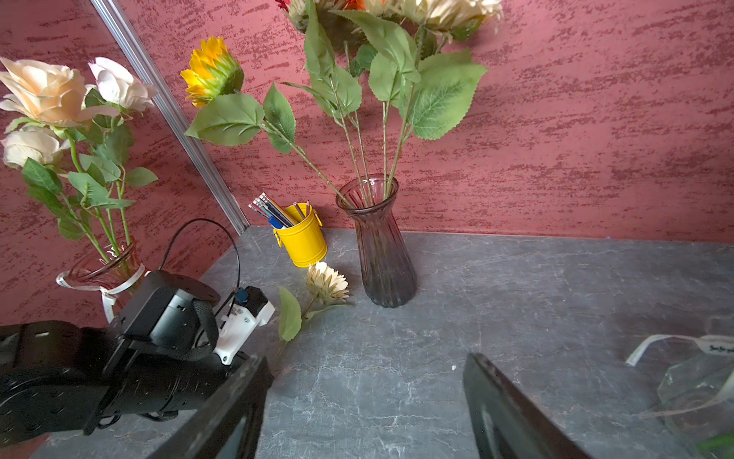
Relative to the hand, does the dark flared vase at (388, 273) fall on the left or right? It's right for the dark flared vase at (388, 273).
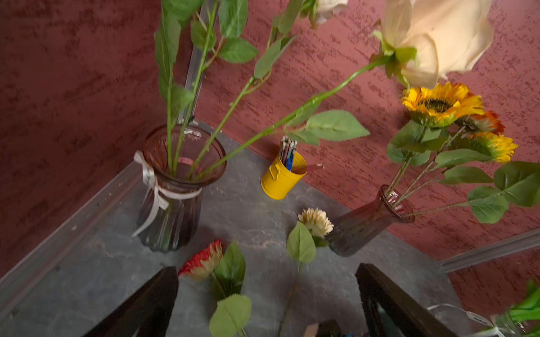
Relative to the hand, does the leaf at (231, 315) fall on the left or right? It's left for the leaf at (231, 315).
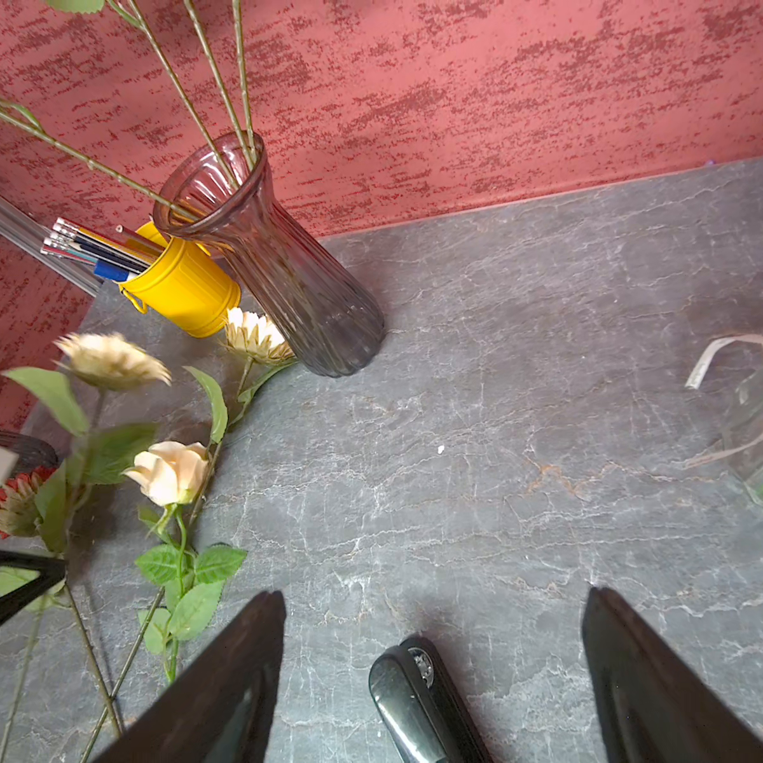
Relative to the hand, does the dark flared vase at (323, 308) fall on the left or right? It's left for the dark flared vase at (323, 308).
